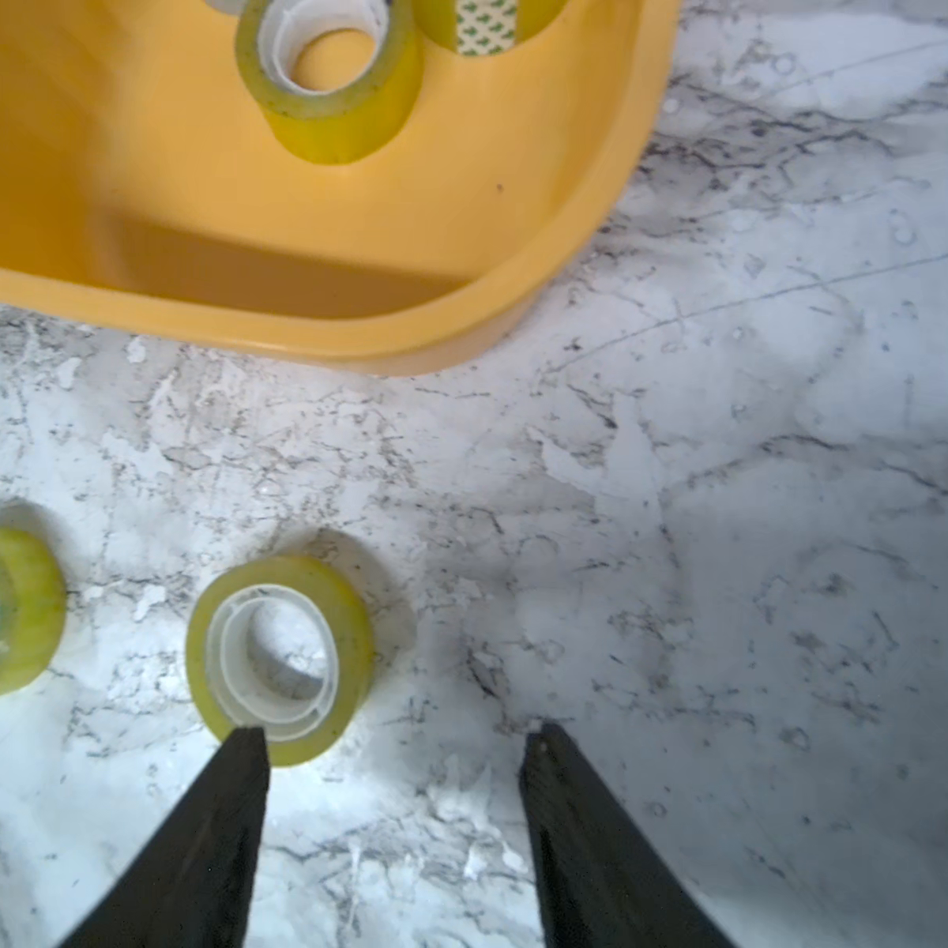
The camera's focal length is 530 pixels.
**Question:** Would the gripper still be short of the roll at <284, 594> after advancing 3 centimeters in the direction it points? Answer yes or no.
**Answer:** Yes.

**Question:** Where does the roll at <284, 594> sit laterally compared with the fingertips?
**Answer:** Left by 0.030 meters.

